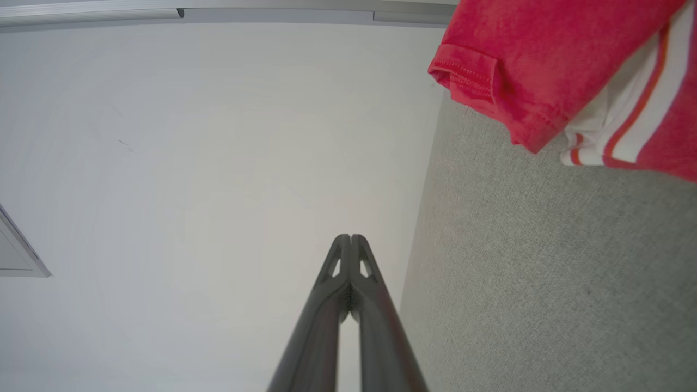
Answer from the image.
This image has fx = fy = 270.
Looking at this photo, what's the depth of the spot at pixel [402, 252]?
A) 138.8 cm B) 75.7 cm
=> B
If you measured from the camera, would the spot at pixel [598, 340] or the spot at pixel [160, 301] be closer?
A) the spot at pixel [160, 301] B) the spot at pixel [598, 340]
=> B
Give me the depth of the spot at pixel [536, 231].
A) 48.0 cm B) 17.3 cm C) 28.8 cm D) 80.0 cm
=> B
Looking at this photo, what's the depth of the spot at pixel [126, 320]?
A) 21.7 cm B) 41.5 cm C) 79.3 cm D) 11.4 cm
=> C
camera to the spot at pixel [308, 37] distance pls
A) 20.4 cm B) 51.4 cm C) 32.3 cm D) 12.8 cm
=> B
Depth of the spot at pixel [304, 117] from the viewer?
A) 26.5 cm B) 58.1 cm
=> B
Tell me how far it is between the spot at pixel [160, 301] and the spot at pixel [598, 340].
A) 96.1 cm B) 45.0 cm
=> A
